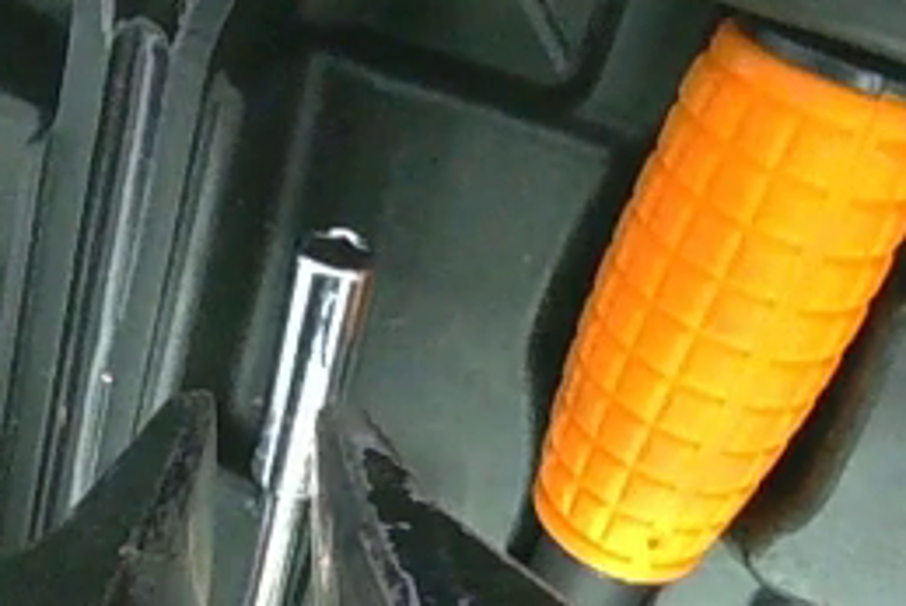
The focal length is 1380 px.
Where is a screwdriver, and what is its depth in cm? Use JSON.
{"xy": [771, 208], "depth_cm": 12.9}
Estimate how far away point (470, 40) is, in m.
0.156
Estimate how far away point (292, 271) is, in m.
0.165
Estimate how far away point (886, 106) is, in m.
0.125
